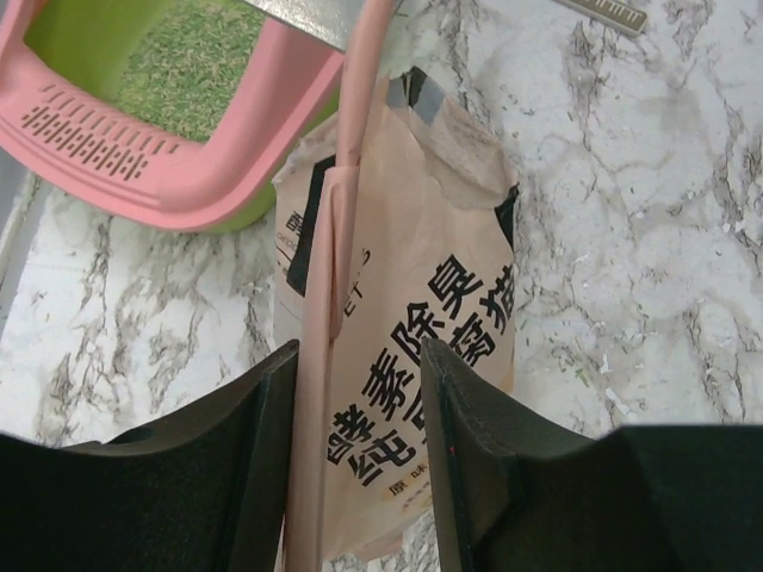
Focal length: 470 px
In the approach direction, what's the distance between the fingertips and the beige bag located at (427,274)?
~0.046 m

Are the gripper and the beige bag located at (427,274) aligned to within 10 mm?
Nope

